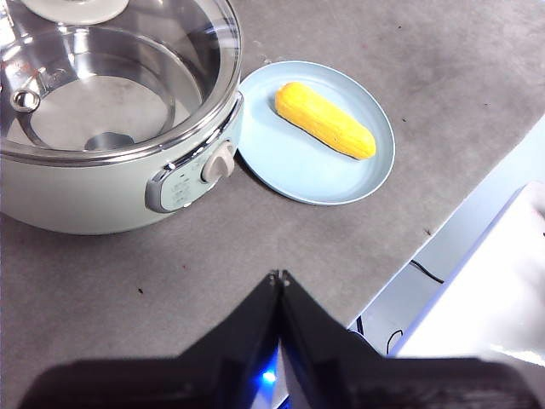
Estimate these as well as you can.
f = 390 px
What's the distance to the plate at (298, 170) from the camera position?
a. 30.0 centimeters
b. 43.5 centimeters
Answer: b. 43.5 centimeters
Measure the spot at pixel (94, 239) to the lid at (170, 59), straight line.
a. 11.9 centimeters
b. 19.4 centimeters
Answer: b. 19.4 centimeters
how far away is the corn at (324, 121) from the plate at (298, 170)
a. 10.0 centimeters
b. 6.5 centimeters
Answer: b. 6.5 centimeters
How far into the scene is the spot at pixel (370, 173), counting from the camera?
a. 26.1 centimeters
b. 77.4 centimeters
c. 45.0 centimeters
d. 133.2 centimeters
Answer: c. 45.0 centimeters
